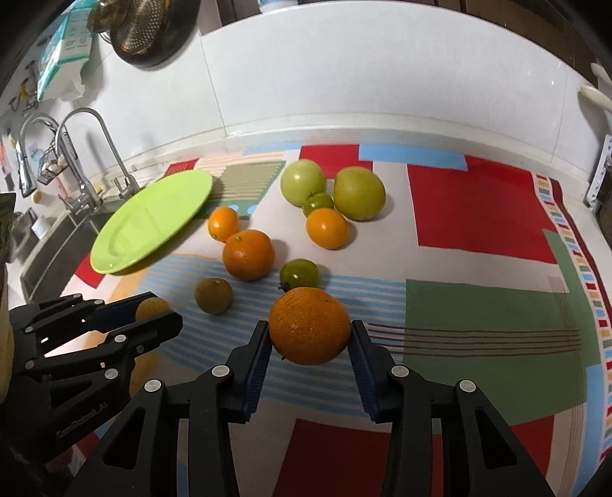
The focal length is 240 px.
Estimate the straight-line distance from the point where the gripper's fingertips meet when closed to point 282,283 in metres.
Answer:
0.043

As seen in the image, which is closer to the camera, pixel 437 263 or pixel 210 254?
pixel 437 263

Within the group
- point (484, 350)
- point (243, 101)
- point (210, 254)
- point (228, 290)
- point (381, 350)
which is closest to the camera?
point (381, 350)

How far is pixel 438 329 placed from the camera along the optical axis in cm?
13.7

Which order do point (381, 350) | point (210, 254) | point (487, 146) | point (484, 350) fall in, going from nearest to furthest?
point (381, 350) < point (484, 350) < point (210, 254) < point (487, 146)

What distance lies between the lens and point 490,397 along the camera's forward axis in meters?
0.097

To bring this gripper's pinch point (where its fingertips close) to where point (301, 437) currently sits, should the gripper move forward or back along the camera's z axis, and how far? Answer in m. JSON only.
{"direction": "back", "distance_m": 0.023}

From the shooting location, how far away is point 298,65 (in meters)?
0.249

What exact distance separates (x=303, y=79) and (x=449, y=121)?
0.222 meters

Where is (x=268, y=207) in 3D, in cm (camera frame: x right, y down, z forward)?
(-4.6, -6.2, 25.4)

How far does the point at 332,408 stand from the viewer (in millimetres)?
117

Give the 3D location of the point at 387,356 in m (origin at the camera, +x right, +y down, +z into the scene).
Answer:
(0.031, 0.037, 0.085)

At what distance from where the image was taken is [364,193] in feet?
0.621

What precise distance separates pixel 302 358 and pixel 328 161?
0.270 meters

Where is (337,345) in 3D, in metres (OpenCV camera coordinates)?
(0.012, 0.035, 0.097)

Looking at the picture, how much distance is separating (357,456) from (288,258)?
0.157m

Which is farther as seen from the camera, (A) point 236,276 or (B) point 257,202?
(B) point 257,202

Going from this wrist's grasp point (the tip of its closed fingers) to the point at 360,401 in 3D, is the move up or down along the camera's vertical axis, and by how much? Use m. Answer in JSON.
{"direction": "down", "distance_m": 0.043}

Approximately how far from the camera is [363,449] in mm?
97

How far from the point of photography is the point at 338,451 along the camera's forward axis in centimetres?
9.8

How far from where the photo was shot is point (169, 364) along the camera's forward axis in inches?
5.63

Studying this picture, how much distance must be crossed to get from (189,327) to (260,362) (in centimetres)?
10.7

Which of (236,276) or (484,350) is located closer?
(484,350)

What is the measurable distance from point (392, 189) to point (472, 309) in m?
0.161

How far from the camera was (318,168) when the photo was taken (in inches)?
8.81

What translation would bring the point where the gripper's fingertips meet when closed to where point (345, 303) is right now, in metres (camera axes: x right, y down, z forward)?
(0.024, -0.008, 0.033)

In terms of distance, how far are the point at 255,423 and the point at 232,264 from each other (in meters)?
0.113
